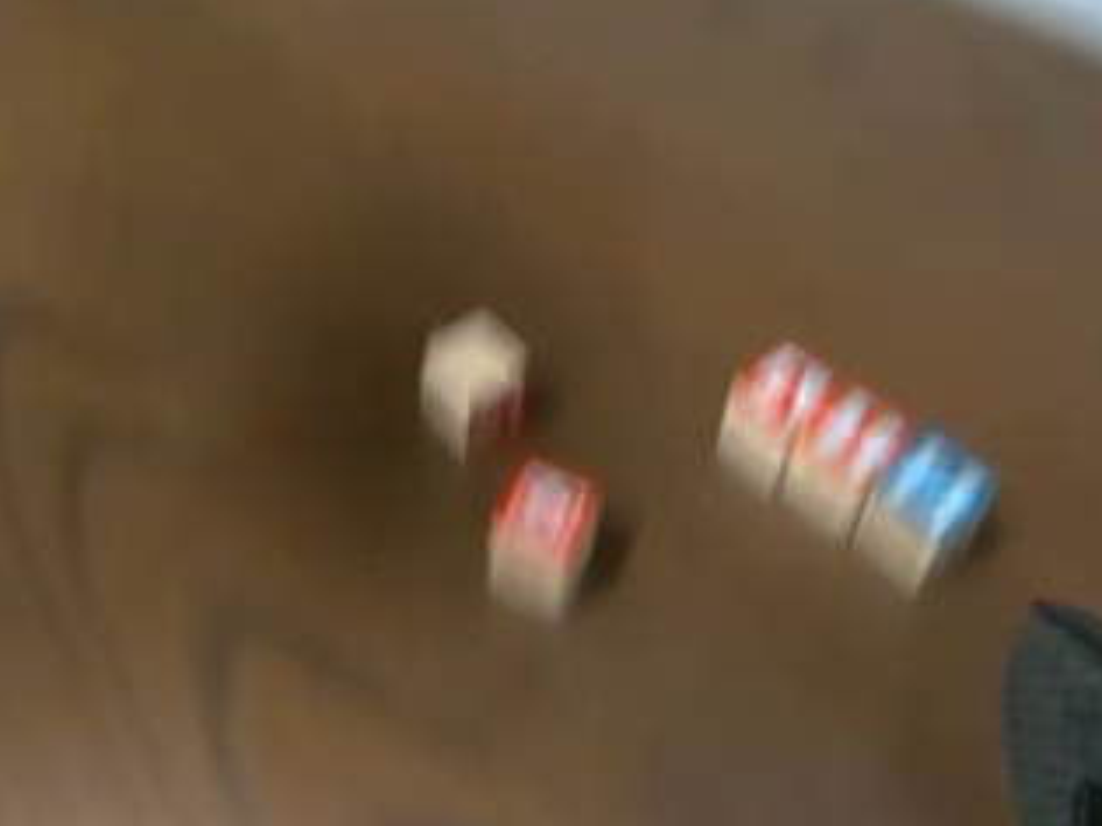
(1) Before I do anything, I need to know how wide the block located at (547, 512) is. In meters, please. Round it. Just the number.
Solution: 0.03
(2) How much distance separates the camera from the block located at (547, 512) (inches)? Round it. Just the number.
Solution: 15
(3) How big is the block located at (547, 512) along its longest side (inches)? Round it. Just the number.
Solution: 2
